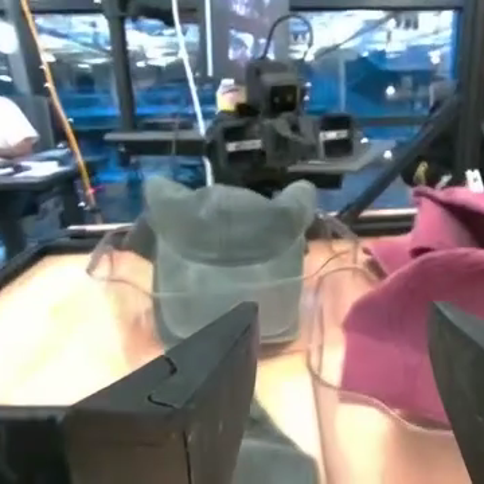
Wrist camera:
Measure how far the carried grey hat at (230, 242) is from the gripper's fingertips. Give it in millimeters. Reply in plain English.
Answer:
About 337 mm straight-line.
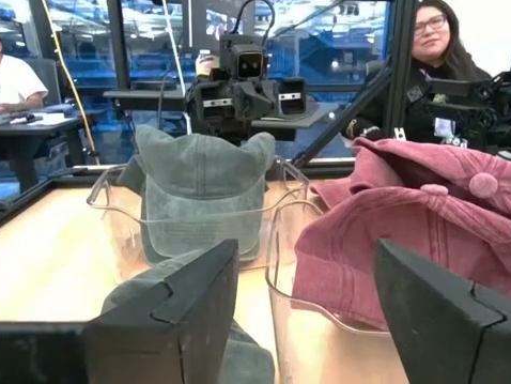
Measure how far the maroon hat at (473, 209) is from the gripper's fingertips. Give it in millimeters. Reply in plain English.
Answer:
About 169 mm straight-line.
